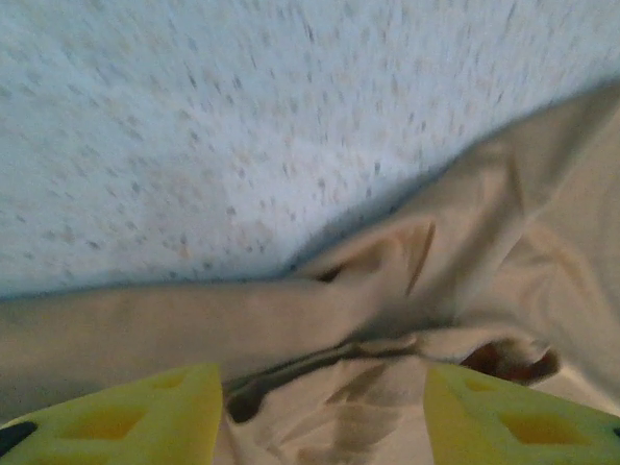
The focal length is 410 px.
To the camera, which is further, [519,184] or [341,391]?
[519,184]

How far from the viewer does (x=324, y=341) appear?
6.63 inches

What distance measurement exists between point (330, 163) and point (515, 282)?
0.389 feet

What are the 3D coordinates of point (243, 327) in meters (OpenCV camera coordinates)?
(-0.027, 0.039, 0.165)

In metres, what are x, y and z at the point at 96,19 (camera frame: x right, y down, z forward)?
(-0.074, -0.074, 0.141)

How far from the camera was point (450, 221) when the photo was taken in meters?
0.179

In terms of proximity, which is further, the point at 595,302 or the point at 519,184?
the point at 595,302

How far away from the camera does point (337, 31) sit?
0.167 m

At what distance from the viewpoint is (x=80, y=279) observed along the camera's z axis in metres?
0.148

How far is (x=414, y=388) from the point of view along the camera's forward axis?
16.2 cm

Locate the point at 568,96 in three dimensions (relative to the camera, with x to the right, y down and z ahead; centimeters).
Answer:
(13.4, -7.1, 20.7)

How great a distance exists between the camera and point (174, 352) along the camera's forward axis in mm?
160

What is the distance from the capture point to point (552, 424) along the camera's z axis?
6.7cm

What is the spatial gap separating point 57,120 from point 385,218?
0.130m

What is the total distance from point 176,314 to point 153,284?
0.049 feet

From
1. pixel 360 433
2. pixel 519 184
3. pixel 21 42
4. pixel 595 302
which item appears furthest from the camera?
pixel 595 302

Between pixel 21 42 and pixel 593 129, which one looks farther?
pixel 593 129

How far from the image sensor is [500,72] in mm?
193

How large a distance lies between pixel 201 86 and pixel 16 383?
0.417 feet

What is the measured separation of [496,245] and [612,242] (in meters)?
0.091

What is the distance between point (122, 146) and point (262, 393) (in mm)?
105

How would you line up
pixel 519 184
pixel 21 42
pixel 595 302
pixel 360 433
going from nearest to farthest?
1. pixel 21 42
2. pixel 360 433
3. pixel 519 184
4. pixel 595 302

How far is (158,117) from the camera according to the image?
15.1cm
